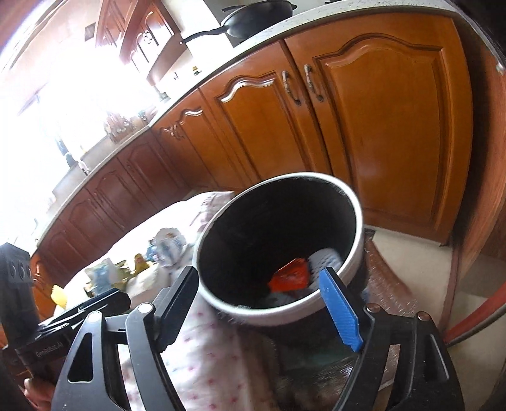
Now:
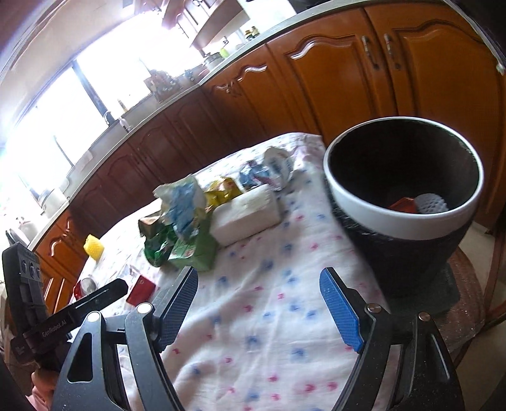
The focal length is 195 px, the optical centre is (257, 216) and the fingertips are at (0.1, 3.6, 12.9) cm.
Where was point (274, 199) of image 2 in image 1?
[162, 277]
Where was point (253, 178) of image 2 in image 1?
[153, 255]
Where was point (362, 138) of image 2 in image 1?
[252, 201]
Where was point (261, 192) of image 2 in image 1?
[152, 272]
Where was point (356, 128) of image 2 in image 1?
[247, 192]
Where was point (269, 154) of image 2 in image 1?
[158, 237]
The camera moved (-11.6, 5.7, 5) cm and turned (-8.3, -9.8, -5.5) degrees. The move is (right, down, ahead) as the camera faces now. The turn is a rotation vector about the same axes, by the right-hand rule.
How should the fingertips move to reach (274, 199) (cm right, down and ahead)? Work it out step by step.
Match in image 1: (162, 277)
Lens distortion: too large to triangulate
Depth ~ 21.8 cm
Right of the camera = (x - centre x) * depth / focal length = (274 - 257) * 21.8 / 195 = 1.9 cm
Down from the camera = (y - centre y) * depth / focal length = (199 - 216) * 21.8 / 195 = -1.9 cm
From the fingertips = (right, down, depth) - fingertips = (1.9, -1.9, 21.8) - (0.1, 3.6, 12.9) = (1.8, -5.5, 8.9) cm
Would the fingertips close on that exact spot? no
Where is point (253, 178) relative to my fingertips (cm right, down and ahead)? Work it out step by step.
Match in image 1: (153, 255)
Lens distortion: too large to triangulate
Depth ~ 26.3 cm
Right of the camera = (x - centre x) * depth / focal length = (253 - 257) * 26.3 / 195 = -0.5 cm
Down from the camera = (y - centre y) * depth / focal length = (178 - 216) * 26.3 / 195 = -5.1 cm
From the fingertips = (right, down, depth) - fingertips = (-0.5, -5.1, 26.3) - (0.1, 3.6, 12.9) = (-0.6, -8.7, 13.4) cm
Would the fingertips close on that exact spot? no
